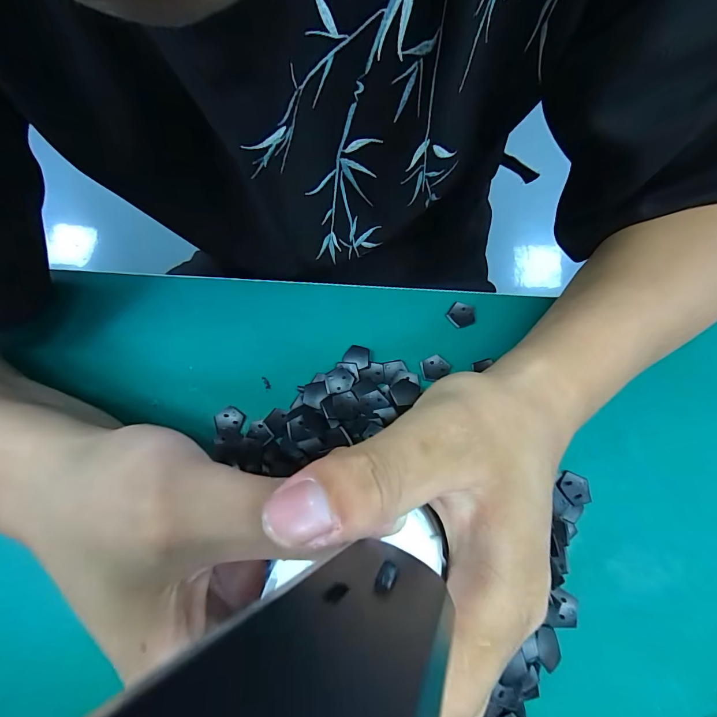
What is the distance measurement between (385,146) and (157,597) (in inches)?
9.24

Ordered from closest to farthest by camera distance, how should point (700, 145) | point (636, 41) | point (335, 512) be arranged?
1. point (335, 512)
2. point (636, 41)
3. point (700, 145)

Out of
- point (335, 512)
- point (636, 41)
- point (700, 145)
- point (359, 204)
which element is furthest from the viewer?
point (359, 204)

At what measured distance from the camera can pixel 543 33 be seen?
169 millimetres

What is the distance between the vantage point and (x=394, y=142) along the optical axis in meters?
0.218

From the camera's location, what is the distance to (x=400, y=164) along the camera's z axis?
0.228 m

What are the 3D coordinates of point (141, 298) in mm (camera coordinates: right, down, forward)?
(-170, -47, 297)

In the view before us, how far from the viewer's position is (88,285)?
293 millimetres

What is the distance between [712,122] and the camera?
17.7 cm

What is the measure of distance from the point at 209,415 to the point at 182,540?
169mm

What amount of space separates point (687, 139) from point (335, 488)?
0.233 m

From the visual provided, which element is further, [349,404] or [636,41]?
[349,404]

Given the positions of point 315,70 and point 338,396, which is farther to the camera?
point 338,396

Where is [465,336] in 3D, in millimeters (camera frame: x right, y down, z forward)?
(74, -15, 262)

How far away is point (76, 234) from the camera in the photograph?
37.0 centimetres

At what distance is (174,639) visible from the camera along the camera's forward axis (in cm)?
10.4

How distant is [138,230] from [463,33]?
1.274ft

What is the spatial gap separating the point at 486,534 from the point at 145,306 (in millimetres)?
288

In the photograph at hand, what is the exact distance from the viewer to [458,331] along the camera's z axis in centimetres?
26.4

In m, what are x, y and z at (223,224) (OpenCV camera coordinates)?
(-0.101, -0.100, 0.283)

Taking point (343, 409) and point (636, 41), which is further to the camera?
point (343, 409)

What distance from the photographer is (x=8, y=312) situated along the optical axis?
0.778ft

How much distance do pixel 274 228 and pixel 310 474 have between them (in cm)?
21.3
